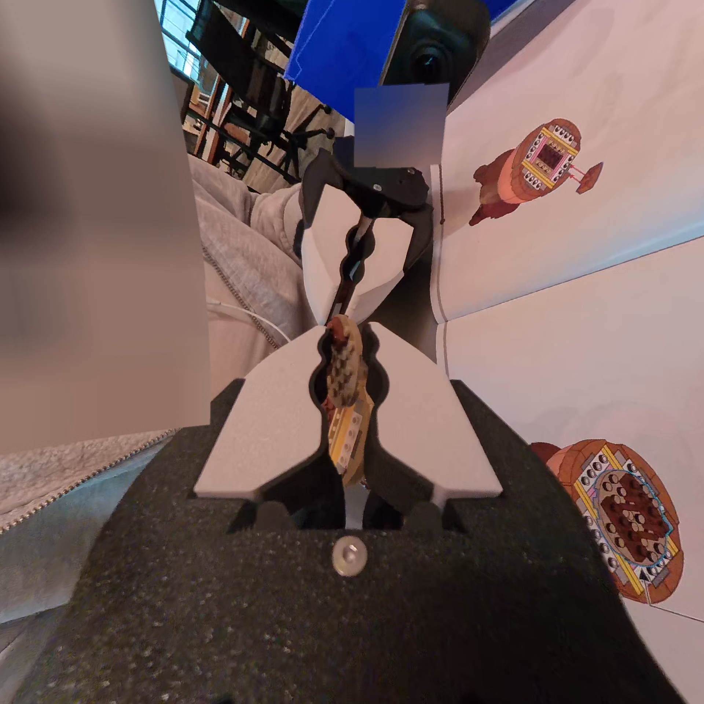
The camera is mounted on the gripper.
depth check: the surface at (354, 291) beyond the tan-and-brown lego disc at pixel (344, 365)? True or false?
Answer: true
